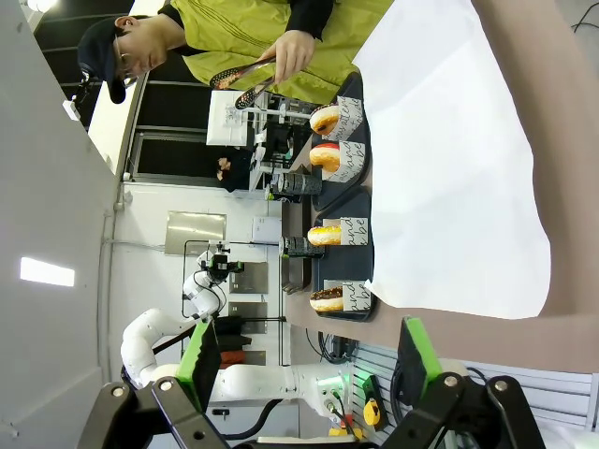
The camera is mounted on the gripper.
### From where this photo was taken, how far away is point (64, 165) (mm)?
2437

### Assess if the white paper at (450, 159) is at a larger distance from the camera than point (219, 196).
No

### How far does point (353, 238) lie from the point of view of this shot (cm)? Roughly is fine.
63

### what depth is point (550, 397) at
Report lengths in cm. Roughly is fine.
29

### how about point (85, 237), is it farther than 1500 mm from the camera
Yes

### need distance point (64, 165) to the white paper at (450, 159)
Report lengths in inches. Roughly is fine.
120

